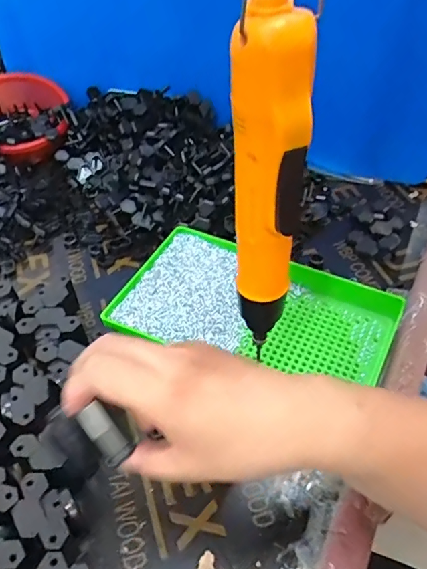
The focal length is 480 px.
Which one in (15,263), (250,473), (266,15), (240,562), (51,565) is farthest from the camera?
(15,263)

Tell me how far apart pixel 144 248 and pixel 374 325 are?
10.35 inches

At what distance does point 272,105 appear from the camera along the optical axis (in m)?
0.213

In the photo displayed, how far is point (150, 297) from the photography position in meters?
0.475

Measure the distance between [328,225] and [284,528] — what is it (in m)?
0.366

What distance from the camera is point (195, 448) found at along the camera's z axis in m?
0.253

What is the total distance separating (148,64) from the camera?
0.617 m

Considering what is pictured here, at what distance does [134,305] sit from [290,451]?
0.255m

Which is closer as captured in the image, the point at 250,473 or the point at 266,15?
the point at 266,15

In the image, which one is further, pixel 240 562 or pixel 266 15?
pixel 240 562

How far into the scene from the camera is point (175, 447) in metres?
0.259

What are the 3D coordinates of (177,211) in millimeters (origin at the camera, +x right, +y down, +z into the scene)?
(-42, -83, 559)

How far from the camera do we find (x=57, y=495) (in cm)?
33.1

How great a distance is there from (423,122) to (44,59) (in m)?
0.514

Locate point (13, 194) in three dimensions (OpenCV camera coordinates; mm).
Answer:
(-244, -109, 589)

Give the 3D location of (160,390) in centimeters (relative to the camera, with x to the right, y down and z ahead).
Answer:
(-2.7, 5.4, 24.4)

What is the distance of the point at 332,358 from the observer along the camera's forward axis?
44.2 centimetres

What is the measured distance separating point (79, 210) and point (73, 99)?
19.6 cm

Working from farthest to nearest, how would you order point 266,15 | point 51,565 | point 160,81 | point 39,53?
point 39,53 > point 160,81 > point 51,565 > point 266,15

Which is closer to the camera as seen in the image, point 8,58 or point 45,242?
point 45,242

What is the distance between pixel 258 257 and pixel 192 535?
21.6cm

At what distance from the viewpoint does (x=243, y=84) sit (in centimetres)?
21.9

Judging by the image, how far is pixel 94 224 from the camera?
0.596 meters
